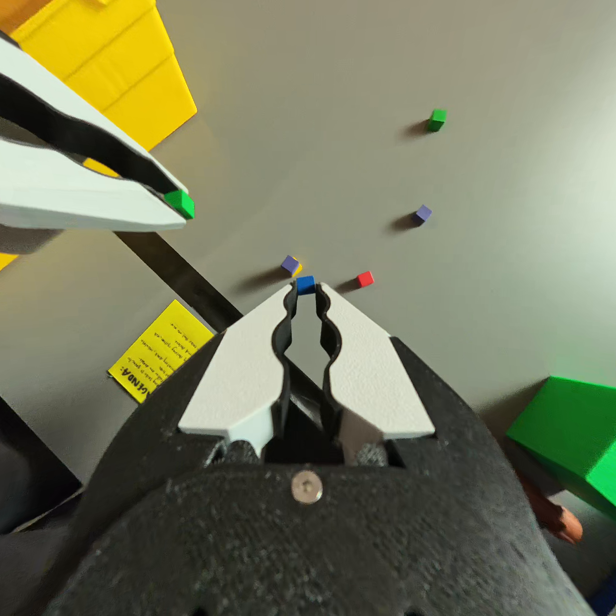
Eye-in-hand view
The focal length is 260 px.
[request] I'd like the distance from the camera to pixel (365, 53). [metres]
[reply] 0.228
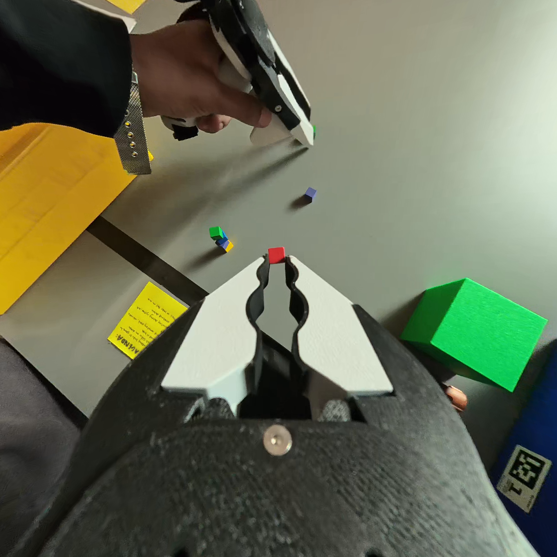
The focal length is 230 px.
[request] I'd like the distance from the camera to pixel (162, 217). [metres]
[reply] 0.289
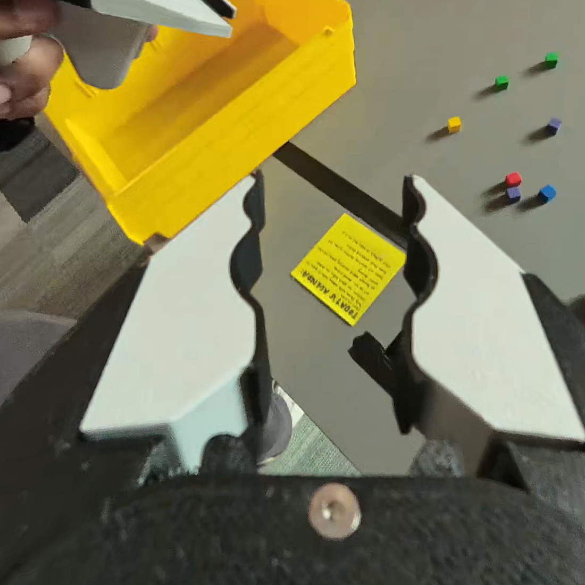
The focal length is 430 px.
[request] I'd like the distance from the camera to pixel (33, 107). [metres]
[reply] 0.236
